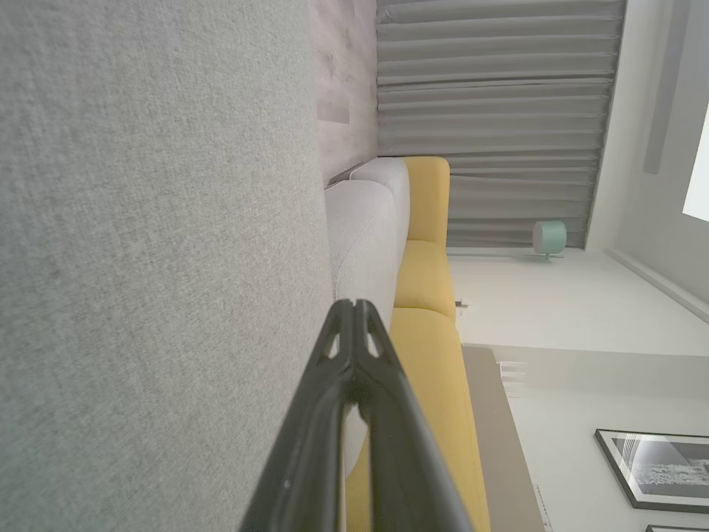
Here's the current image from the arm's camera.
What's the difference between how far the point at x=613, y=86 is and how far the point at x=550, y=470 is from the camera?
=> About 1.54 meters
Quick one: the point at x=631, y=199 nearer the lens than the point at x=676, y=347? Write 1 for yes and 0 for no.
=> 0
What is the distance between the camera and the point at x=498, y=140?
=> About 3.40 meters
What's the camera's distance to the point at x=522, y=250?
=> About 3.65 meters
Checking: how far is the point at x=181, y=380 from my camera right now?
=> About 0.16 meters
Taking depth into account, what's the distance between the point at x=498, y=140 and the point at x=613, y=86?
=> About 0.99 meters
